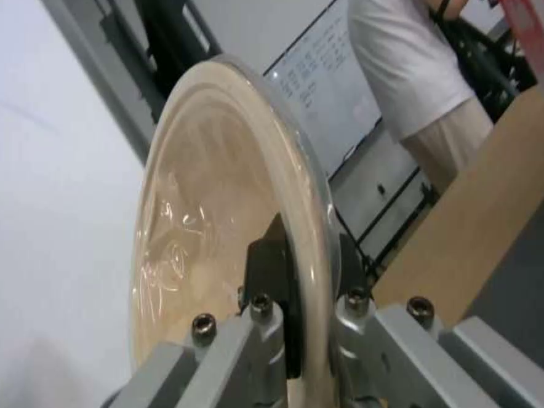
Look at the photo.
what's the real distance point <116, 133> to point <520, 164>
Tell me briefly. Answer: Approximately 31.1 in.
Let me know the depth of point <383, 40>. Tell me briefly. Answer: About 42.9 in.
Which is nearer to us in this shot, point <503, 214> or point <435, 130>? Tell me briefly. Answer: Point <503, 214> is closest.
Please identify which of point <393, 106> and point <520, 164> is nearest the camera. Tell me briefly. Answer: Point <520, 164>.
Which one is closer up, point <280, 26> or point <116, 133>? Tell me briefly. Answer: Point <116, 133> is nearer the lens.
Could you work out the distance between point <435, 130> and point <393, 106>? Tell me briefly. Answer: ~6.5 in
